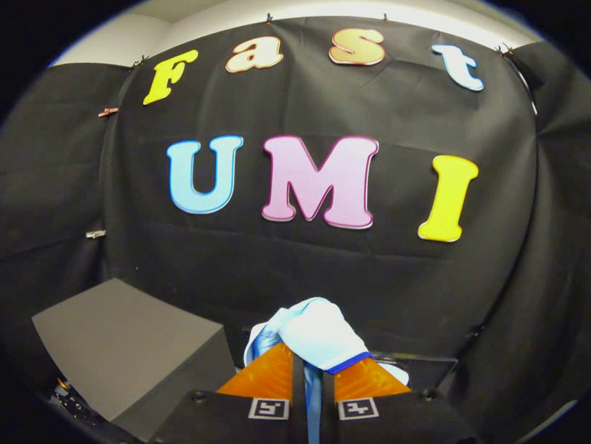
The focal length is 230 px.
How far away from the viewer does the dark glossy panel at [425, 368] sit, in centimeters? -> 68.0cm.
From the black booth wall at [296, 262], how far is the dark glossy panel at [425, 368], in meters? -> 0.800m.
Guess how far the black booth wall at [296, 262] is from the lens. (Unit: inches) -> 29.6in.
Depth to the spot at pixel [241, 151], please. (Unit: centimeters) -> 72.6cm.
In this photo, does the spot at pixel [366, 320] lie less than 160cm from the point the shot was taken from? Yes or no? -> Yes.
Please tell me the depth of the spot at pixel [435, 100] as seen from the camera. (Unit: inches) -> 21.4in.
